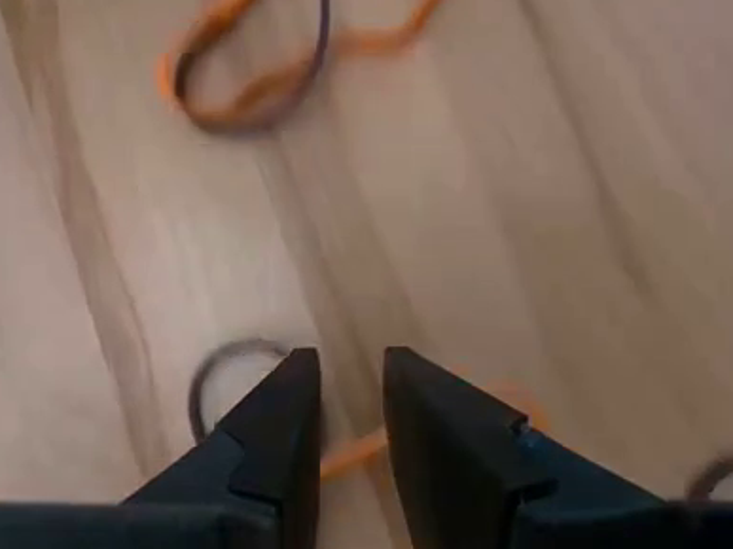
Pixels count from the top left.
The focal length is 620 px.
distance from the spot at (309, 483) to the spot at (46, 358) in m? approx. 0.080 m
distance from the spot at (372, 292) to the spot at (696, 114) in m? approx. 0.083 m
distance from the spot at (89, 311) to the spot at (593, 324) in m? approx. 0.111 m
